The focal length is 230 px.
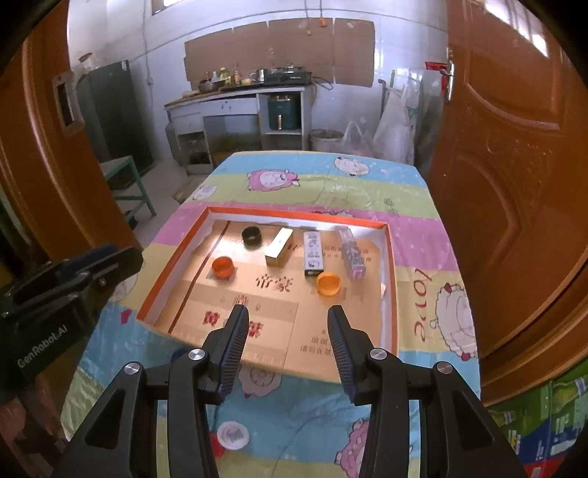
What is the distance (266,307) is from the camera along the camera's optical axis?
0.268 metres

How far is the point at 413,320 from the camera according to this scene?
242mm

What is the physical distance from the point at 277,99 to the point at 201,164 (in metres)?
0.918

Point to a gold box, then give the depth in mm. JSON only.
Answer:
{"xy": [279, 247], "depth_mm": 310}

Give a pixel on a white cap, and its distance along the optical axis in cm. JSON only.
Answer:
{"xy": [233, 434], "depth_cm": 16.1}

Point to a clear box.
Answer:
[351,253]

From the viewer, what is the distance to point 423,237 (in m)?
0.341

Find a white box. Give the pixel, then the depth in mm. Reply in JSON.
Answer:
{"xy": [313, 248], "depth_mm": 314}

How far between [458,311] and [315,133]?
1.855 meters

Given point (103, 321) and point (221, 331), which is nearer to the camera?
point (221, 331)

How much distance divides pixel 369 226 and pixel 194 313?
0.907 feet

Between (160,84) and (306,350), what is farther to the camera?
(160,84)

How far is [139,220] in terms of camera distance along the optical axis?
60.27 inches

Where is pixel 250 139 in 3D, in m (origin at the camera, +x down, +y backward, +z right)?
(-0.986, -1.796, -0.343)

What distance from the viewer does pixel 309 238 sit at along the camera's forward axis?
330mm

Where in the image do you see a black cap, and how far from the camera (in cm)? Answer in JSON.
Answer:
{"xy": [251, 235], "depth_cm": 34.3}

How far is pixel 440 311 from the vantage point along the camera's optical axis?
0.245 m

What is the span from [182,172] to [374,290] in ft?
7.564

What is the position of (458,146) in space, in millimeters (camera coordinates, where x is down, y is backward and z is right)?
(-387, -593, 618)

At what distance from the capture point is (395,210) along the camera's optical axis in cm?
39.3

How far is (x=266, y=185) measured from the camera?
1.543 feet
